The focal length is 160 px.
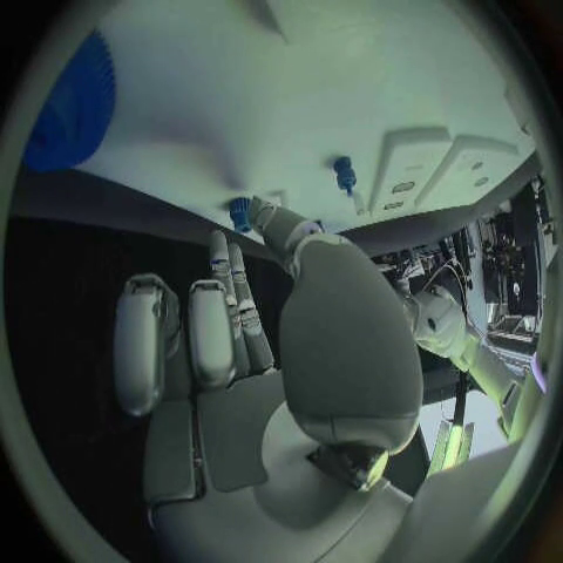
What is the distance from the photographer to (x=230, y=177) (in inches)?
4.12

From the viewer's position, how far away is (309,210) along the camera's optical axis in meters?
0.17

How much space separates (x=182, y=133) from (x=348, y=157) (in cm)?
11.0

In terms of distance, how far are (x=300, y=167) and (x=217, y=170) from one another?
0.06 meters

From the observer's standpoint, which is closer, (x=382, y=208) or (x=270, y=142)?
(x=270, y=142)

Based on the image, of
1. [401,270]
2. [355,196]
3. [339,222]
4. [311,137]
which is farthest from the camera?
[401,270]

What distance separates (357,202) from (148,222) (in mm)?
230

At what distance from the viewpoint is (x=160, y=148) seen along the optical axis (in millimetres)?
64

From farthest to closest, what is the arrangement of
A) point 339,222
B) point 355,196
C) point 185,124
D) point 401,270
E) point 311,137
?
point 401,270
point 339,222
point 355,196
point 311,137
point 185,124

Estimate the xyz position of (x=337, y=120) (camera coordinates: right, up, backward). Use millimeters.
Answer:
(34, 73, -68)

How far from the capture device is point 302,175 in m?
0.11

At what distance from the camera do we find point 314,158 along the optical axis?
0.323 ft

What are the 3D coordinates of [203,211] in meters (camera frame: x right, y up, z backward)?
(-0.071, 0.053, -0.136)

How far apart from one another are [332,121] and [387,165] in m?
0.06

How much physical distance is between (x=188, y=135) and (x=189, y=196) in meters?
0.05

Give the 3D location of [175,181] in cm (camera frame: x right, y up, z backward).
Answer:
(-7.4, 5.8, -9.1)

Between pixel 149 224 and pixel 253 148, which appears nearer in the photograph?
pixel 253 148

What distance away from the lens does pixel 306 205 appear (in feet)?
0.52

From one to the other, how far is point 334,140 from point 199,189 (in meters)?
0.10

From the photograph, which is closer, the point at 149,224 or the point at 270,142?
the point at 270,142

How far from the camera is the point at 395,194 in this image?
0.417 ft

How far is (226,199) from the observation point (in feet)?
0.42

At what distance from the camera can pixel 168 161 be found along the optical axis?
7.4cm
